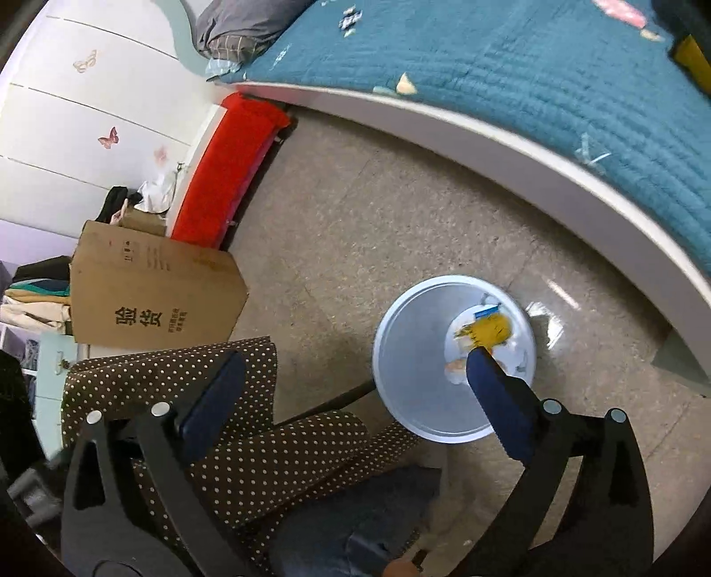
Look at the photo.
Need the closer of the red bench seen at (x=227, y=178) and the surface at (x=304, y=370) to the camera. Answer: the surface at (x=304, y=370)
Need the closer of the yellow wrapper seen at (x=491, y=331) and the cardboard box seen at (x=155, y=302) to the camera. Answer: the yellow wrapper
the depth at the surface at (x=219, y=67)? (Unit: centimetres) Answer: 86.9 cm
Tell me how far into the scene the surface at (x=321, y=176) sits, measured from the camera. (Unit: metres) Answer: 0.990 m
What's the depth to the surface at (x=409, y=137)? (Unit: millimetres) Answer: 413 mm
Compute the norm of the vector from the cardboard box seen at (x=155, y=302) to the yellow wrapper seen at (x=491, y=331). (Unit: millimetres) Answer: 1167 mm
